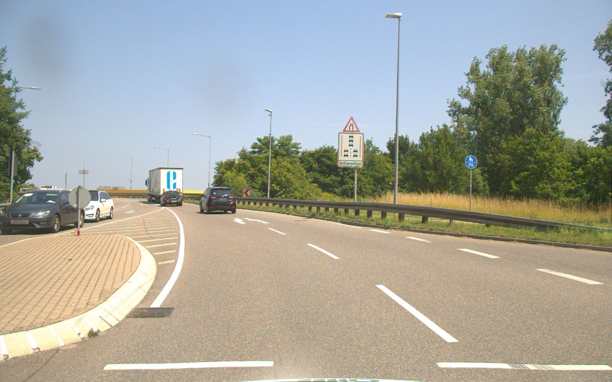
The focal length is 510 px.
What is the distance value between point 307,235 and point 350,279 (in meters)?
7.43

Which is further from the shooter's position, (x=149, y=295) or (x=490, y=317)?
(x=149, y=295)

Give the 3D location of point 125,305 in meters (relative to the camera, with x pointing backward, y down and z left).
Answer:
(-6.29, 1.37, 2.27)

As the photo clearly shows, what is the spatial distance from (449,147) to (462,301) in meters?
63.1

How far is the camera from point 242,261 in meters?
10.4

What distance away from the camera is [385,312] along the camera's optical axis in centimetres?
619

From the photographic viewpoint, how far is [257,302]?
675cm

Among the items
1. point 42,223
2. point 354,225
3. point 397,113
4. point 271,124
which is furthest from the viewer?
point 271,124

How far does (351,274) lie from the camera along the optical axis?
892 cm

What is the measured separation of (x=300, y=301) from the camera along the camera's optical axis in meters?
6.84

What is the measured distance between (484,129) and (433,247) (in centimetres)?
6626

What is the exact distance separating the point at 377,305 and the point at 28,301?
423 centimetres

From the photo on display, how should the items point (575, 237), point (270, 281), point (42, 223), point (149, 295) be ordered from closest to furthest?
point (149, 295)
point (270, 281)
point (575, 237)
point (42, 223)

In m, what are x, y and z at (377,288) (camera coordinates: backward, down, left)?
(-7.68, 1.43, -0.99)

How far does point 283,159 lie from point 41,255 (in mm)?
57673

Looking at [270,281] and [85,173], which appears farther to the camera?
[85,173]

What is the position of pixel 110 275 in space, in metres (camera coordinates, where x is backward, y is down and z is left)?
(-7.91, 1.29, 3.08)

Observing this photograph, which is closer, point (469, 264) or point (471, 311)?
point (471, 311)

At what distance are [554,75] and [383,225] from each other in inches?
2849

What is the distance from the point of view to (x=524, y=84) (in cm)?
7003

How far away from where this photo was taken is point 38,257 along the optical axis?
1016 centimetres

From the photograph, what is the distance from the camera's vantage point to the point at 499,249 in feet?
39.3

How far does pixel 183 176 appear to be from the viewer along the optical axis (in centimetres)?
5830
